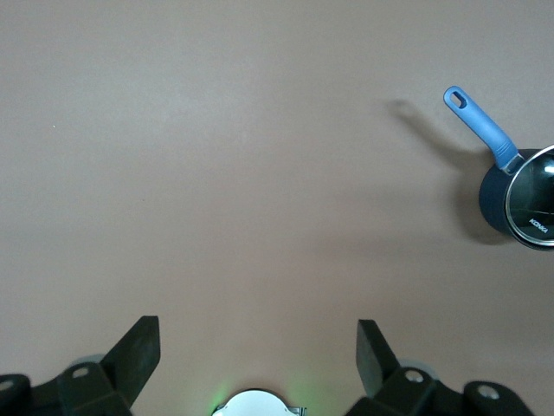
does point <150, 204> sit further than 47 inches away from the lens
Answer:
nope
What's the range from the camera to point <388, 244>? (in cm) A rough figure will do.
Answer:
64 centimeters
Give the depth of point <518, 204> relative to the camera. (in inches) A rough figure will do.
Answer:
21 inches
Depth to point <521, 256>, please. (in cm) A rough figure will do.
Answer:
64 centimeters
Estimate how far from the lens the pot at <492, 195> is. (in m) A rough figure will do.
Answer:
0.57 meters
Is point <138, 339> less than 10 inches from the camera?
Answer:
yep
